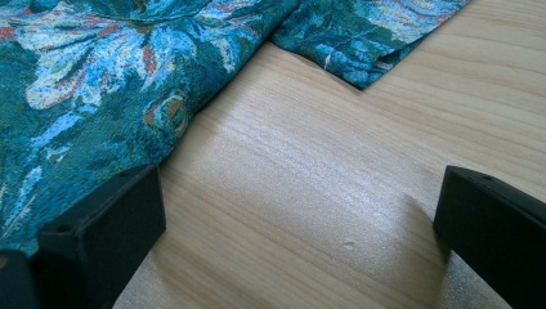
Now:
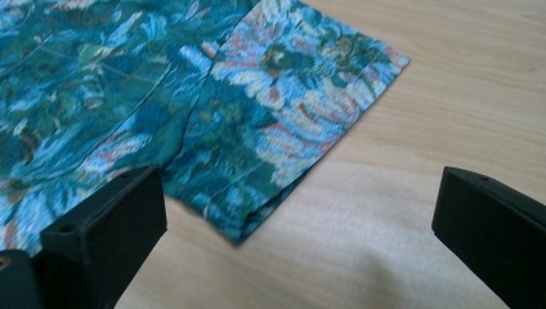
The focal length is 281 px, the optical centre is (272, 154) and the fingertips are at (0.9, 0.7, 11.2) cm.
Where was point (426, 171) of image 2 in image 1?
[545, 49]
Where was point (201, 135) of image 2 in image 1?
out of view
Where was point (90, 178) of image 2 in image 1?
[212, 21]
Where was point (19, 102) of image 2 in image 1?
out of view
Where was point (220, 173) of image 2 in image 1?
[335, 33]
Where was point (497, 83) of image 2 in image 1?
out of view
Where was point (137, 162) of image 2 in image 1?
[259, 11]
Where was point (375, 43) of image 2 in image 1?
out of view
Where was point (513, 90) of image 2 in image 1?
out of view
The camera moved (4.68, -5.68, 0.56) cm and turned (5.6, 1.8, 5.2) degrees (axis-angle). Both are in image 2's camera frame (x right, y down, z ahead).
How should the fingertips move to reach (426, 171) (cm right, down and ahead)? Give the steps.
Match in image 1: (545, 49)
Lens distortion: small
Corrected for the turn = (545, 49) rotated by (-5.6, -1.8, -5.2) degrees = (511, 60)
Disparity in y = 60 - 171 = -111 px
Pixels from centre = 60 - 154 = -94 px
Depth = (focal length * move down - pixels from centre * move ahead) / disparity = (281 * (-5.68) - (-94) * 0.56) / (-111) = (-1596.08 - (-52.64)) / (-111) = -1543.44 / (-111) = 13.9 cm
Right of the camera = (x - centre x) * depth / focal length = (426 - 272) * 13.9 / 281 = 7.6 cm
Down from the camera = (y - centre y) * depth / focal length = (171 - 154) * 13.9 / 281 = 0.8 cm
Offset = (right, down, depth) - fingertips = (7.6, 0.8, 13.9) - (0.9, 0.7, 11.2) = (6.7, 0.1, 2.7) cm
Is that point where the fingertips would close? no
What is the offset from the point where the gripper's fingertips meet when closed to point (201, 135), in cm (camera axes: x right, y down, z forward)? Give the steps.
Match in image 1: out of view, so can't triangulate
Depth by eye: about 14.4 cm
Right of the camera = (x - centre x) * depth / focal length = (201 - 272) * 14.4 / 281 = -3.6 cm
Down from the camera = (y - centre y) * depth / focal length = (135 - 154) * 14.4 / 281 = -1.0 cm
Offset = (right, down, depth) - fingertips = (-3.6, -1.0, 14.4) - (0.9, 0.7, 11.2) = (-4.5, -1.7, 3.2) cm
Is that point where the fingertips would close? no
